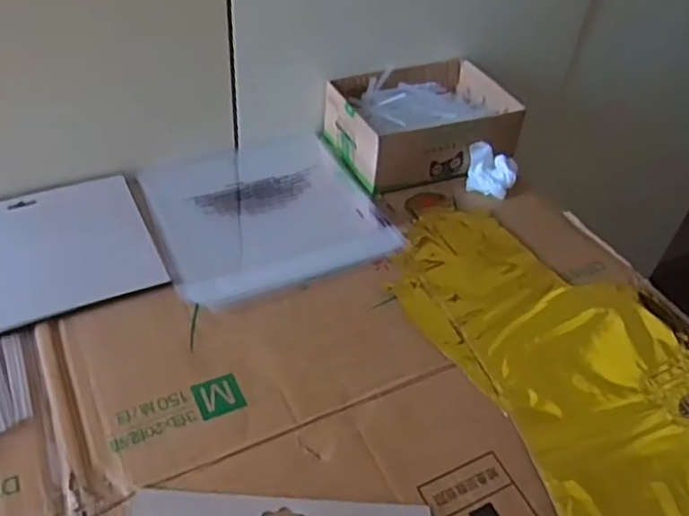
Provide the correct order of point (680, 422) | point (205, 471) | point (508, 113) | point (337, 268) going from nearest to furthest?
point (205, 471) < point (680, 422) < point (337, 268) < point (508, 113)

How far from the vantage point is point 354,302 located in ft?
1.83

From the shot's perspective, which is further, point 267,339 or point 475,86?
point 475,86

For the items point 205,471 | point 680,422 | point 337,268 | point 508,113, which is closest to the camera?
point 205,471

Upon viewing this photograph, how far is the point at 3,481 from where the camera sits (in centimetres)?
42.3

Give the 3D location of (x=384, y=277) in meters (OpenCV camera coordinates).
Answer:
(0.036, 0.018, 0.584)

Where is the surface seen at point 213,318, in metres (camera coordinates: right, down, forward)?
(-0.110, 0.050, 0.534)

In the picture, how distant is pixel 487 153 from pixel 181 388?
40.3 cm

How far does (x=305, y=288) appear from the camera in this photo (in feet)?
1.86

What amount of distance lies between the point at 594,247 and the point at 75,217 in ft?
1.67

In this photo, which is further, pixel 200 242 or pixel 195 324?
pixel 200 242

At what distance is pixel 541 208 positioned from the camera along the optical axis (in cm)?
68.5

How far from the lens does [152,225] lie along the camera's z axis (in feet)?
1.99

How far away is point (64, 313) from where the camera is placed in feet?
1.73

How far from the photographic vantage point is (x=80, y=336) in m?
0.51

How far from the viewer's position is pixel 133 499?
0.42 meters

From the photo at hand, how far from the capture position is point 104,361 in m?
0.49

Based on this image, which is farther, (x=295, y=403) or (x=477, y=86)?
(x=477, y=86)

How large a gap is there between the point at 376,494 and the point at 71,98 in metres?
0.51

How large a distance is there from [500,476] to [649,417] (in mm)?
147

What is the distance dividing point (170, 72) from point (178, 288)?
0.28 m

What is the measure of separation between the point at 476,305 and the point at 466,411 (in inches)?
4.54

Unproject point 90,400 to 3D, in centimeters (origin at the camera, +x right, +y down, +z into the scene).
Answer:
(-18.6, 10.5, 46.9)
